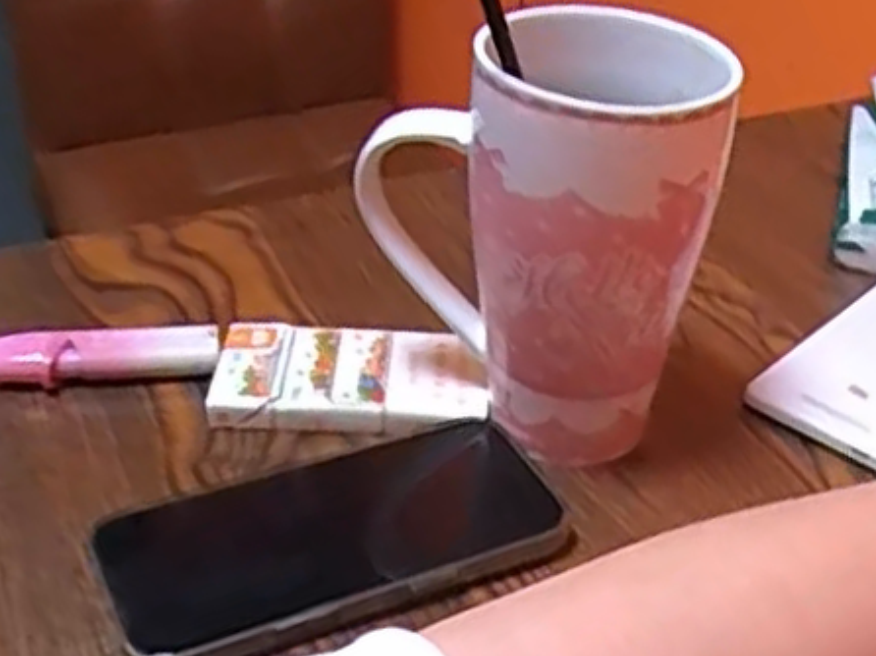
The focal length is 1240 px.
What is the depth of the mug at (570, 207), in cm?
44.8
